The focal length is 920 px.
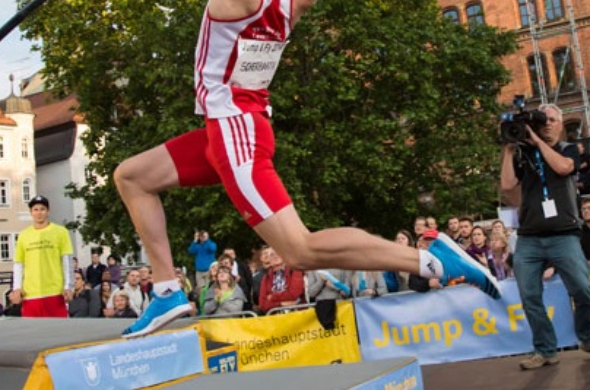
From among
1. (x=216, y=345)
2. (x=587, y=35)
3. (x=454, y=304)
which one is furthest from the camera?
(x=587, y=35)

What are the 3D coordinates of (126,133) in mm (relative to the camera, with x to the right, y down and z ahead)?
(-4667, -1738, 26026)

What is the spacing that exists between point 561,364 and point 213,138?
4.01 m

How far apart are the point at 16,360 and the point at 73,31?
74.1ft

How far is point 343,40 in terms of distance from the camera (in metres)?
25.2

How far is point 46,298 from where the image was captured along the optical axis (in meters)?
10.9

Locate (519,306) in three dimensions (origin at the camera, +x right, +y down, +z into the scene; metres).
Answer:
(2.72, 1.34, 11.15)

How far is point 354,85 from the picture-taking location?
81.6 ft

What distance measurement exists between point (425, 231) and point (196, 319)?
3.37m

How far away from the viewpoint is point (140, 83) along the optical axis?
2611 cm

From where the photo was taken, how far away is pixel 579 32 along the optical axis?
47.5 meters

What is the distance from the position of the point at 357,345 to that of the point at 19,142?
54702 mm

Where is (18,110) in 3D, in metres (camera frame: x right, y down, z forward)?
(-18.69, -5.84, 63.90)

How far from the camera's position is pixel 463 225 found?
511 inches

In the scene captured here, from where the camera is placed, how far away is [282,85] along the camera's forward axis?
24.6 m

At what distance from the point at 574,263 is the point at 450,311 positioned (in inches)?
164

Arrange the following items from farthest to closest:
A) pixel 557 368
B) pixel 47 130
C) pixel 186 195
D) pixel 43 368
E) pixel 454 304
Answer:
pixel 47 130 → pixel 186 195 → pixel 454 304 → pixel 557 368 → pixel 43 368

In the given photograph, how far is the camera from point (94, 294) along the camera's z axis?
15.2 meters

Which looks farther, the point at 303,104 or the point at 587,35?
the point at 587,35

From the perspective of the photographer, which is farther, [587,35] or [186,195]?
[587,35]

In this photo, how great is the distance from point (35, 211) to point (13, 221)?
48670mm

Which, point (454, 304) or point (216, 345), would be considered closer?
point (216, 345)

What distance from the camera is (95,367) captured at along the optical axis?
6.64 m
